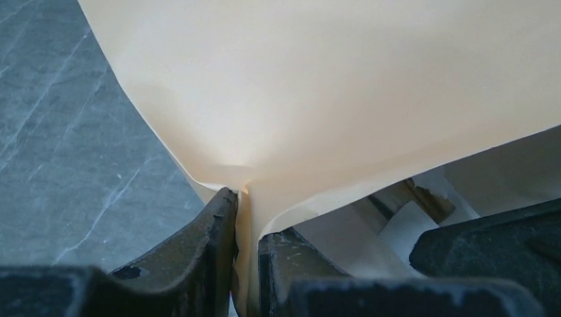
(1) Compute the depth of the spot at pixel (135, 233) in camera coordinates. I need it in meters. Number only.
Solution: 0.321
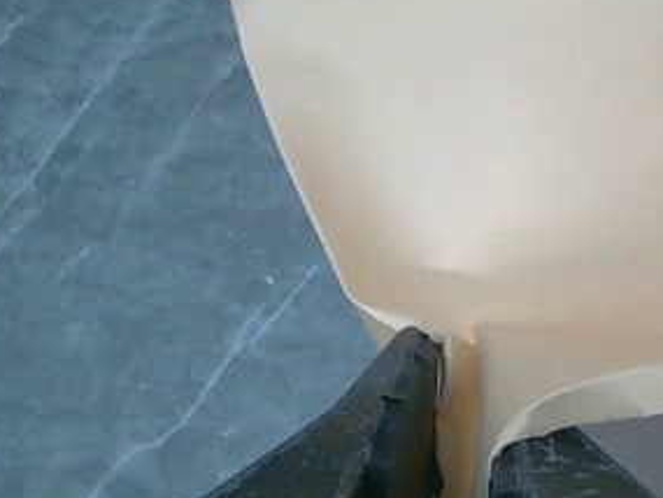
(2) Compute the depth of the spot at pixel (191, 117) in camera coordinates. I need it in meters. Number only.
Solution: 0.365
